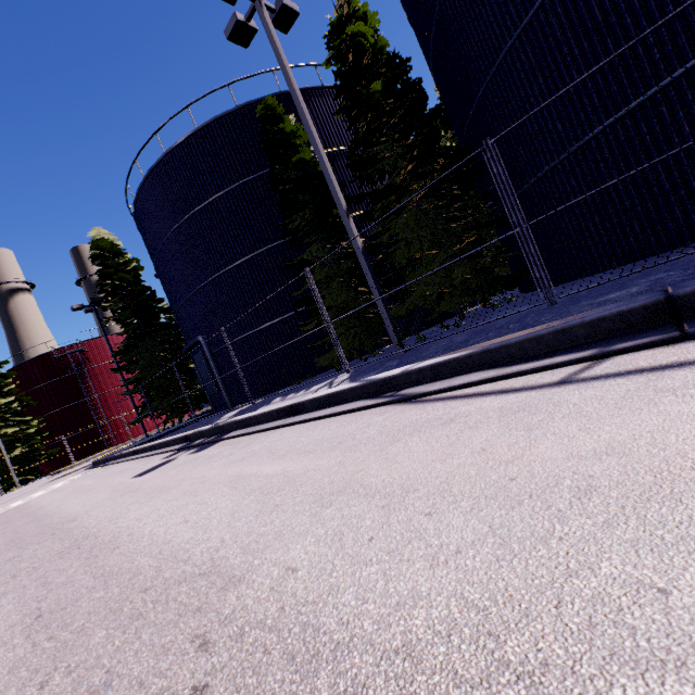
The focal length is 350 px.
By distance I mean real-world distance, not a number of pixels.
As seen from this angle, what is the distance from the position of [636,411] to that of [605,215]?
8412 millimetres

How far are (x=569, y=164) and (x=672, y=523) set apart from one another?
9.81m

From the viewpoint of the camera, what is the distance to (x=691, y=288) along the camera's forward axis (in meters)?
2.60

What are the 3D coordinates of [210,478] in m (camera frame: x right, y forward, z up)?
(-1.66, 4.20, -1.58)

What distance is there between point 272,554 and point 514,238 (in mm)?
12430

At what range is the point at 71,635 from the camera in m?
1.83

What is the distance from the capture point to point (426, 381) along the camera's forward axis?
167 inches

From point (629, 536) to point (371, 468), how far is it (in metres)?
1.55

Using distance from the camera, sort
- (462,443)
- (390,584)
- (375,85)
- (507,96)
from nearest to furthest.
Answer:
(390,584) < (462,443) < (507,96) < (375,85)

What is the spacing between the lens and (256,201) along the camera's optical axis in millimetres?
15359

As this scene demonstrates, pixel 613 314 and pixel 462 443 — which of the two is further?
pixel 613 314

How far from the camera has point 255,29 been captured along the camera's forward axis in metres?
9.69

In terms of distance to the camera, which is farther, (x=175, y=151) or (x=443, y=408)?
(x=175, y=151)

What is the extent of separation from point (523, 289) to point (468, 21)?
26.9 feet

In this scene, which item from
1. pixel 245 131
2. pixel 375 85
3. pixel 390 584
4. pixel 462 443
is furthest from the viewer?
pixel 245 131

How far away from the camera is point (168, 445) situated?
411 inches

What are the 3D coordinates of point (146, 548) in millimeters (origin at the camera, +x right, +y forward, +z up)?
(-1547, 2668, -1547)

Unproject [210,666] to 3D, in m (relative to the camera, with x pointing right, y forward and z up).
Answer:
(-0.48, 1.22, -1.12)

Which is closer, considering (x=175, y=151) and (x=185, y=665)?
(x=185, y=665)

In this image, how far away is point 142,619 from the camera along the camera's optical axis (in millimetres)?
1699

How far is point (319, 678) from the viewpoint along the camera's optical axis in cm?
101

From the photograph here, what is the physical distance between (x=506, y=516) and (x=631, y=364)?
5.73 feet

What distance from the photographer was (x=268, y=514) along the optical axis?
236cm
